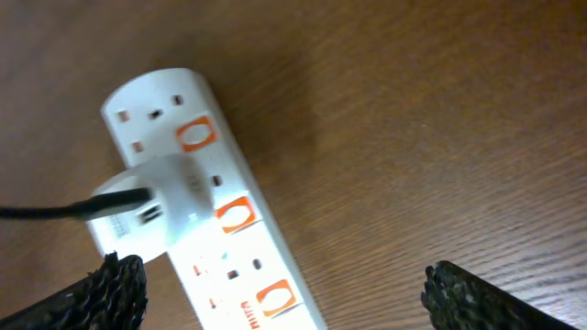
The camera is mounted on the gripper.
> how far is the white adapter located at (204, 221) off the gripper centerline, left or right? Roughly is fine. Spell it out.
Left by five centimetres
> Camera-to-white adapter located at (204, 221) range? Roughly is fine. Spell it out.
Sixteen centimetres
